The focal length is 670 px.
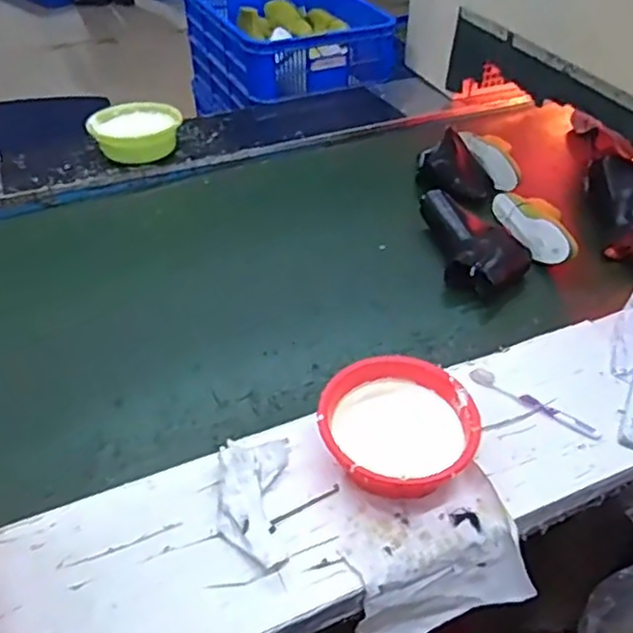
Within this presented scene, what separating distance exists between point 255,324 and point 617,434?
0.56 meters

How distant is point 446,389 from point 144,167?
2.868ft

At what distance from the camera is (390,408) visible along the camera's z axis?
894 millimetres

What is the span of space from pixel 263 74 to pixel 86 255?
2.455 feet

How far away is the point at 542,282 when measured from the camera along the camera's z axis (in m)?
1.17

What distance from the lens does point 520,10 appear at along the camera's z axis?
137.5 centimetres

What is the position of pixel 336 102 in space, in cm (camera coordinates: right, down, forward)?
(5.4, -56.2, 174.6)

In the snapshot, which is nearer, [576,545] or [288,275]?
[288,275]

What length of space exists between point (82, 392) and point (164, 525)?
0.990 feet

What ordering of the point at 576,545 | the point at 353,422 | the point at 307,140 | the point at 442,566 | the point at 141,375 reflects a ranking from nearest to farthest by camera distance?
the point at 442,566 < the point at 353,422 < the point at 141,375 < the point at 576,545 < the point at 307,140

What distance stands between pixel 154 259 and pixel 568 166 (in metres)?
1.00

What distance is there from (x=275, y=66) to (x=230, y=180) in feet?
1.46

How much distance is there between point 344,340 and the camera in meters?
1.07

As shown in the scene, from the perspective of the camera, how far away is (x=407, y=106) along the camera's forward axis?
1.77m

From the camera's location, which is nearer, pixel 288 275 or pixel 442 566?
pixel 442 566

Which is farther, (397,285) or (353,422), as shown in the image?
(397,285)

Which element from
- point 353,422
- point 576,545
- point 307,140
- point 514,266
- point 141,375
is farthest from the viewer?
point 307,140

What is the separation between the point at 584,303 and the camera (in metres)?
1.13

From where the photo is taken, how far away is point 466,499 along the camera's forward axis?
80.8 centimetres

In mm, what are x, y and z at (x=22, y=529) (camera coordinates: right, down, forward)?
(-333, 241, 779)

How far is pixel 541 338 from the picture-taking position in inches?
40.14

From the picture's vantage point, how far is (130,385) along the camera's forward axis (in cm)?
97.7

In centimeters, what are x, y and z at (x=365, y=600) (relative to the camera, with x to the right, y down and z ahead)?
(5.4, 30.8, 73.9)
